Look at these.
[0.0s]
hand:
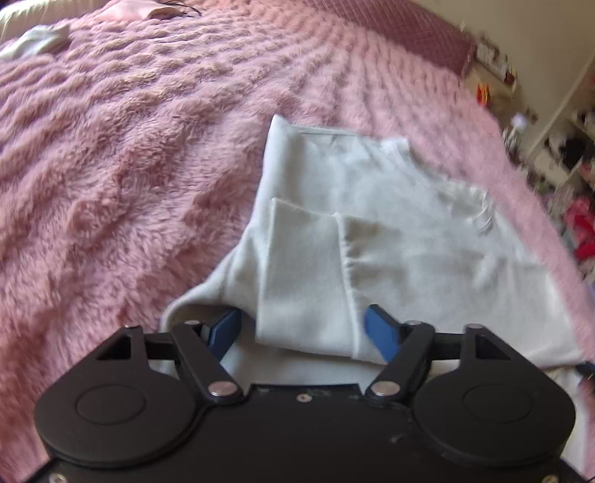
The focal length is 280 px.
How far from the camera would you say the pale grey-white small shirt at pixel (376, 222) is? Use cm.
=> 23.9
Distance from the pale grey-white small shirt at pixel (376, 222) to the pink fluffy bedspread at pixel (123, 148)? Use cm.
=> 23.1
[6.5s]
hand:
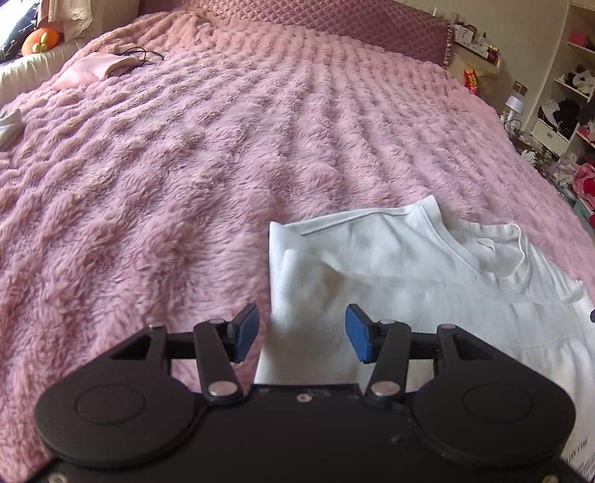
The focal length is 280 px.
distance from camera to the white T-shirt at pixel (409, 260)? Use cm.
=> 25.0
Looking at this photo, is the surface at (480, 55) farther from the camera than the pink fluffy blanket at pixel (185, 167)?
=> Yes.
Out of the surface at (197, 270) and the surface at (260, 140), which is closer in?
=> surface at (197, 270)
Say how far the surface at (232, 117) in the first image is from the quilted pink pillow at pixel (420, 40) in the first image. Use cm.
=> 165.5
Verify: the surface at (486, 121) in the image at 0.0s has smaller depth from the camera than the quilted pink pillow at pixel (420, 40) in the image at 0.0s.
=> Yes.
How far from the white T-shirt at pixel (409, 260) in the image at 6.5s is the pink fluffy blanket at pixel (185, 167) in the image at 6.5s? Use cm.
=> 26.3
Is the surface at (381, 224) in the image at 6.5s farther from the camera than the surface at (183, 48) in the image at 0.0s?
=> No.
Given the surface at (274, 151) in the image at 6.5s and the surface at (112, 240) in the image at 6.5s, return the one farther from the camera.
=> surface at (274, 151) in the image at 6.5s
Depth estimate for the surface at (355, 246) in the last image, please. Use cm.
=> 25.4
